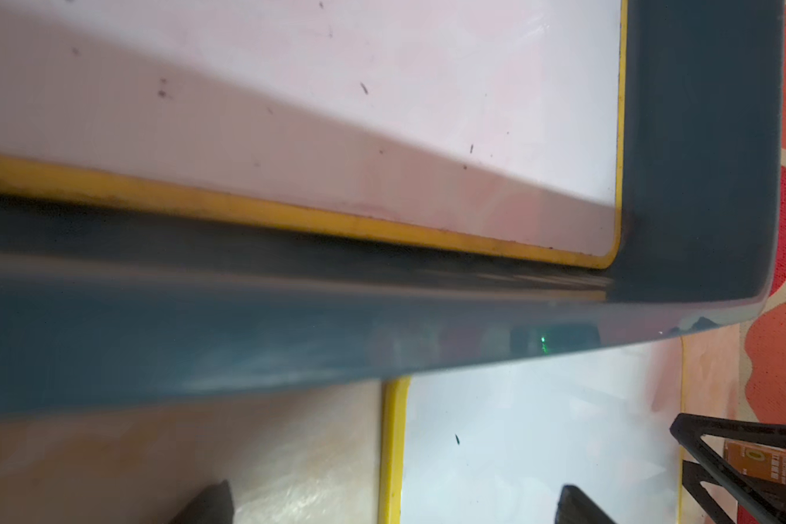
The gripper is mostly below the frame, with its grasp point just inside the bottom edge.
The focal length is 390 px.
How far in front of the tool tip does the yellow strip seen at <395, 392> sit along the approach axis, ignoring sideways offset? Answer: 3.5 cm
